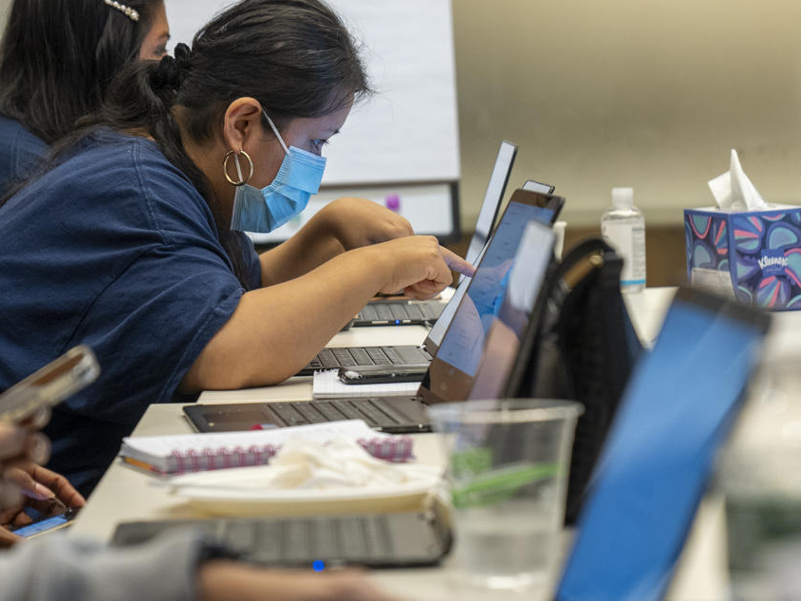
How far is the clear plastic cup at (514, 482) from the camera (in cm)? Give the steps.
Edges: (505, 399), (505, 589)
Actual span across the view ≈ 14.1 cm
Span in pixels = 589 − 399 = 190 px
Focal length ≈ 1720 px
Distance from the camera = focal length × actual span ÷ span in pixels = 1720 × 14.1 ÷ 190 = 127.6 cm
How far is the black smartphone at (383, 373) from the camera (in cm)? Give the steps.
Edges: (338, 376), (428, 373)
Actual span across the view ≈ 12.4 cm
Span in pixels = √((428 − 338)² + (376 − 373)²) = 90 px
Distance from the camera = focal length × actual span ÷ span in pixels = 1720 × 12.4 ÷ 90 = 237.0 cm
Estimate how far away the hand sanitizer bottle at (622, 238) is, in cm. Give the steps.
Edges: (620, 187), (626, 292)
Actual span across the view ≈ 17.3 cm
Span in pixels = √((626 − 620)² + (292 − 187)²) = 105 px
Distance from the camera = focal length × actual span ÷ span in pixels = 1720 × 17.3 ÷ 105 = 283.4 cm
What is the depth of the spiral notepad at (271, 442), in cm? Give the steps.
Edges: (119, 455), (406, 438)
Actual span across the view ≈ 29.7 cm
Span in pixels = √((406 − 119)² + (455 − 438)²) = 288 px
Distance from the camera = focal length × actual span ÷ span in pixels = 1720 × 29.7 ÷ 288 = 177.4 cm
